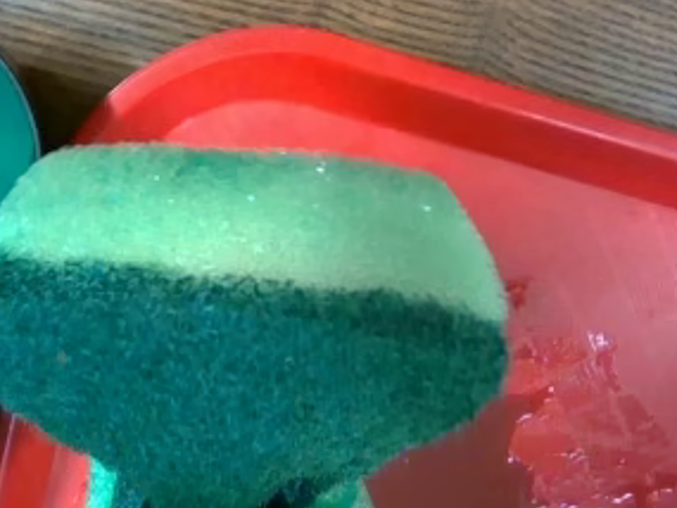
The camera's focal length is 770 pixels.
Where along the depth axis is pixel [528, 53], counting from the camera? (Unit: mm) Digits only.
175
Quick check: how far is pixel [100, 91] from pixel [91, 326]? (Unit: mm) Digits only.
104
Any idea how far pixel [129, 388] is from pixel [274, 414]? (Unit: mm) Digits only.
14
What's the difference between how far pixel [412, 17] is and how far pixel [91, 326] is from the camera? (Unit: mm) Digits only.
99
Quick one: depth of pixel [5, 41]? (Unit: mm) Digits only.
154
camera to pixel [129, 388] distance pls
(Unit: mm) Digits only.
72
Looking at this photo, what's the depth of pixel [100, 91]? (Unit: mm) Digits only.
160
